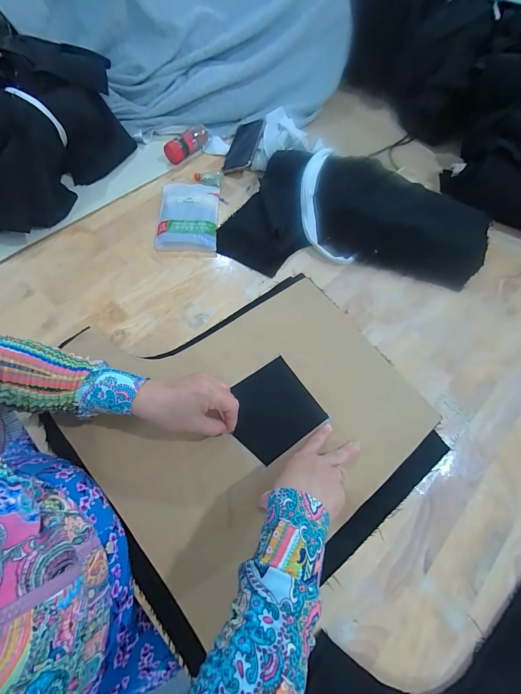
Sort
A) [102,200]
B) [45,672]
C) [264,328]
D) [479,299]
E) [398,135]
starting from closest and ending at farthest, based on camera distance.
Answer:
[45,672]
[264,328]
[479,299]
[102,200]
[398,135]

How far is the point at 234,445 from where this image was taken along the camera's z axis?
0.383 metres

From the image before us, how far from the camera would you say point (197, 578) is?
12.52 inches

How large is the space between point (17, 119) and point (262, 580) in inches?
30.17

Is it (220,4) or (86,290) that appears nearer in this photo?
(86,290)

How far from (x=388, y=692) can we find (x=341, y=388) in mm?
319

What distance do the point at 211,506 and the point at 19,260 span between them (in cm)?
54.7

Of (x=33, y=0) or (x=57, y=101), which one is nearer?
(x=57, y=101)

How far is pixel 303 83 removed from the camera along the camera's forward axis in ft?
2.277

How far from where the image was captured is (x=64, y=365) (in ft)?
1.062

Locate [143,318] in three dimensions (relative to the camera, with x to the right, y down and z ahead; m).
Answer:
(-0.195, -0.048, 0.472)

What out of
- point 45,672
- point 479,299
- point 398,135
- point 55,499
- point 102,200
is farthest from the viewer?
point 398,135

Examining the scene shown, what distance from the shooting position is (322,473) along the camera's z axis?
30.6 centimetres

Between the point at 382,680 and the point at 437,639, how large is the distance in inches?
3.00

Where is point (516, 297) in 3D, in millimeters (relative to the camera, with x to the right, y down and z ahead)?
(459, -90, 511)

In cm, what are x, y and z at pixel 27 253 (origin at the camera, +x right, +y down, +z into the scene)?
(-43.2, -17.4, 52.7)

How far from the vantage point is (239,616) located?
8.15 inches

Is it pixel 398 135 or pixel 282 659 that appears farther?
pixel 398 135

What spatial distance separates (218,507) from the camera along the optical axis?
350mm

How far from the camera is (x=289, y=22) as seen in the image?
627mm

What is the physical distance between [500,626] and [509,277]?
0.523 metres

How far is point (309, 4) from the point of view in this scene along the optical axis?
624mm

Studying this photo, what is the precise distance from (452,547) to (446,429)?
0.144 metres
